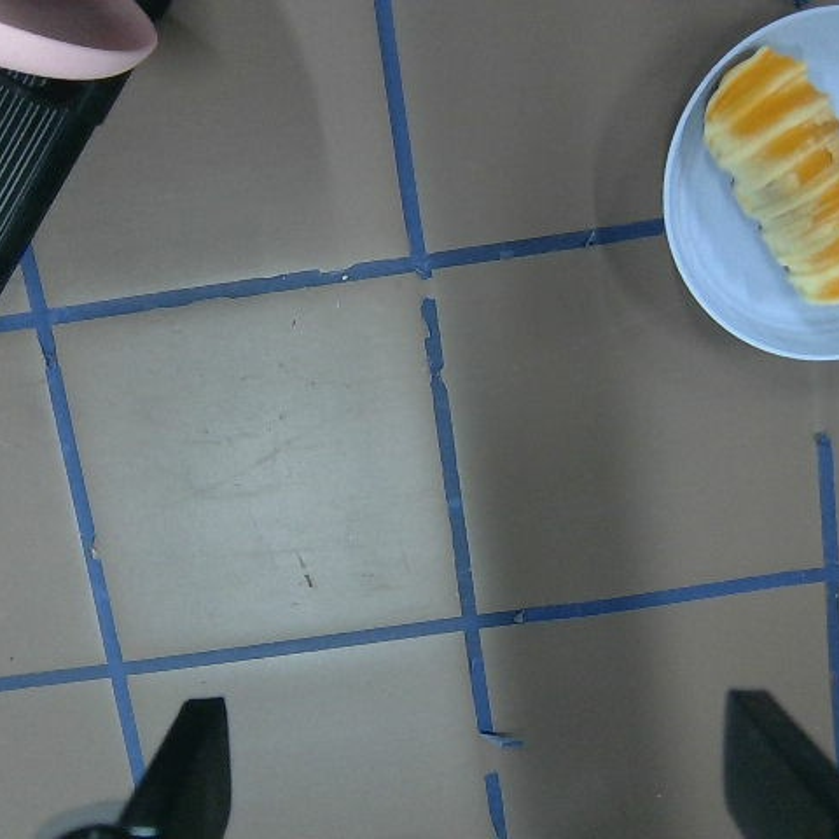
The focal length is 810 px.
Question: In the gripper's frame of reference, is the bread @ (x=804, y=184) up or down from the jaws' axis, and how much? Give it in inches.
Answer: 6.1 inches up

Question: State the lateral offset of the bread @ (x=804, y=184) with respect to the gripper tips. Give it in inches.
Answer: 8.1 inches right

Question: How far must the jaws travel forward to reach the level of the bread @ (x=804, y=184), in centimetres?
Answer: approximately 30.7 centimetres

